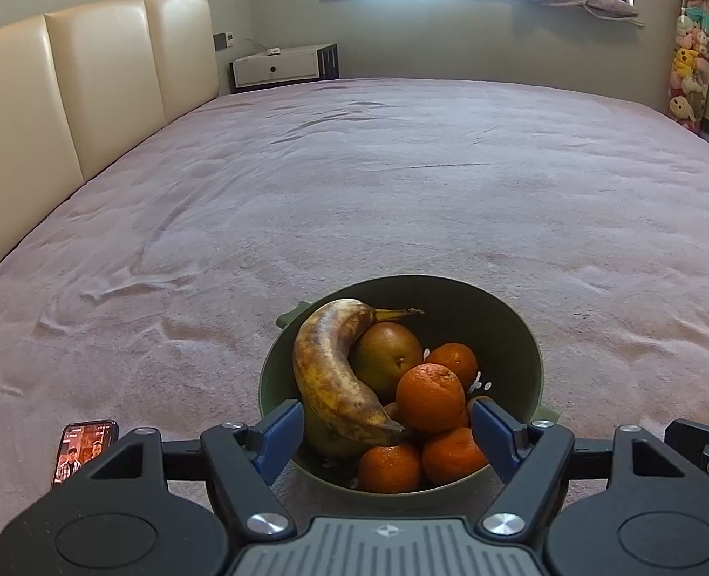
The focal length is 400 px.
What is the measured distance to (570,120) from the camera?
3.125 ft

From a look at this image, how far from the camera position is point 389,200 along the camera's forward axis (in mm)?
613

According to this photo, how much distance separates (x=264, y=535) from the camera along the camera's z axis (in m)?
0.058

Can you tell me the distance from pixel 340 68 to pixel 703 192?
2.007 m

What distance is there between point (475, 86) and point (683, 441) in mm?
1452

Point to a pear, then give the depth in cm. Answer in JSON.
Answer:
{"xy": [388, 356], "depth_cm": 30.1}

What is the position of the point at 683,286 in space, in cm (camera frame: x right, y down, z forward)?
(41.6, -0.8, 38.6)

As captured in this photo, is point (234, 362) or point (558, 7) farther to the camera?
point (558, 7)

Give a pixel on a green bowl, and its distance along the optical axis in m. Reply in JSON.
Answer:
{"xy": [504, 323], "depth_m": 0.295}

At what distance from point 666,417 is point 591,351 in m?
0.102

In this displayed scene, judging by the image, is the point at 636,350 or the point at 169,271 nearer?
the point at 636,350

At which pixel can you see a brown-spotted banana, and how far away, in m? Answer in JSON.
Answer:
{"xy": [331, 372], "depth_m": 0.244}

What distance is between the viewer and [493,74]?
1953 millimetres

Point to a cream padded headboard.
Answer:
(61, 91)

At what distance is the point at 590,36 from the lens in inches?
65.97

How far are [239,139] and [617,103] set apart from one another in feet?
4.475

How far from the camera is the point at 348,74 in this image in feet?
6.913

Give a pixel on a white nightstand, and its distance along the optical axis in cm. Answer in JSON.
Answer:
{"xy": [283, 67], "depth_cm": 178.5}

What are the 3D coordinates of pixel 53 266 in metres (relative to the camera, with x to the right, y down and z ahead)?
(-0.554, -0.048, 0.585)

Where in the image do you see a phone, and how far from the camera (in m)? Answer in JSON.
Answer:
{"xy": [83, 450], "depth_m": 0.294}

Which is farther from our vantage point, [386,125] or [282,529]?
[386,125]

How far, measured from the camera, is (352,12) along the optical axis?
74.46 inches

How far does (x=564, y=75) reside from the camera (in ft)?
6.073
